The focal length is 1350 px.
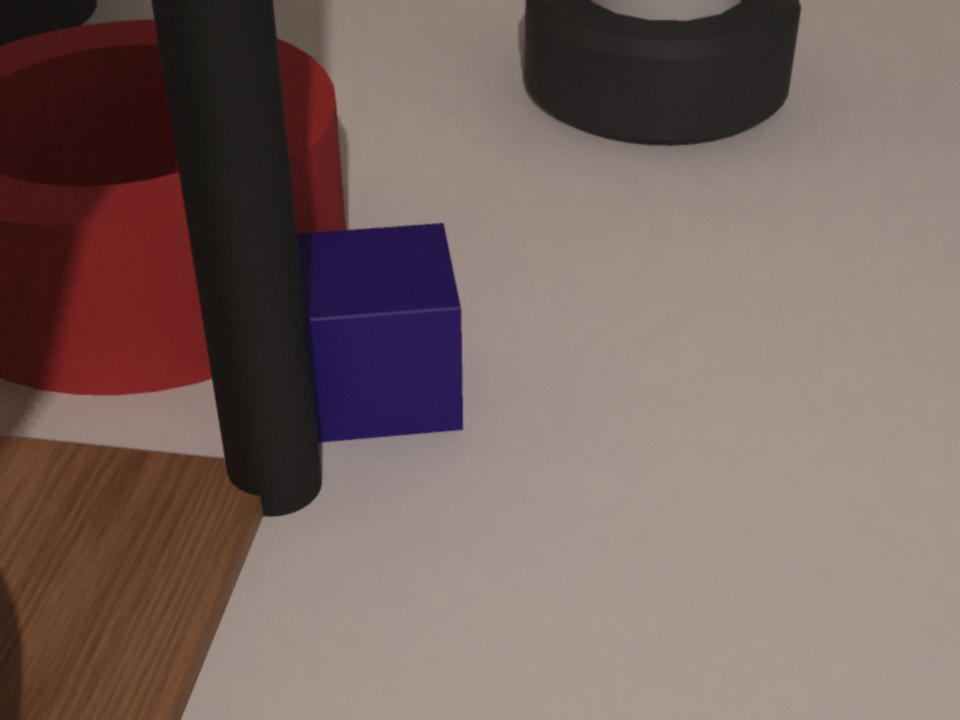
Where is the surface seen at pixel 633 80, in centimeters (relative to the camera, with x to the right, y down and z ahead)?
(4.6, -8.4, 40.6)

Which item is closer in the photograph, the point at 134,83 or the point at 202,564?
the point at 202,564

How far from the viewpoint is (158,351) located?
1.050 feet

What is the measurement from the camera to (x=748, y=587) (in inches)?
10.85

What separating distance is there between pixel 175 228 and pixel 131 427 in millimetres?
49

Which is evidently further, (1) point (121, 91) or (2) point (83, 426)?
(1) point (121, 91)

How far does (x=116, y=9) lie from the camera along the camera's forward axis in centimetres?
50.6

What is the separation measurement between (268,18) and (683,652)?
141 mm

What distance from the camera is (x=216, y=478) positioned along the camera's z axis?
11.55 inches

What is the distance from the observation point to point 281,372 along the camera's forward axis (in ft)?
0.89

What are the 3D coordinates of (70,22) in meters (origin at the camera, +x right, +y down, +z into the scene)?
(-0.148, -0.122, 0.489)

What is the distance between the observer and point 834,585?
276 mm

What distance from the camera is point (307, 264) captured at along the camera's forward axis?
30.6cm

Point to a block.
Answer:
(382, 331)

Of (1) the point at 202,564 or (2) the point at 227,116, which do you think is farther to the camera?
(1) the point at 202,564

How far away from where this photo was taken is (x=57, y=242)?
29.9 cm

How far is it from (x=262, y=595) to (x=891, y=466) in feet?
0.47
